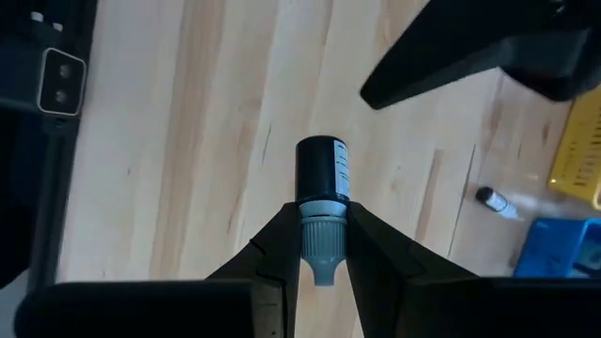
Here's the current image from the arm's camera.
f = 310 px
Quick check: width of the small bottle?
14 millimetres
What is the maximum extent of the small bottle?
1) 47 millimetres
2) 178 millimetres
3) 92 millimetres
1
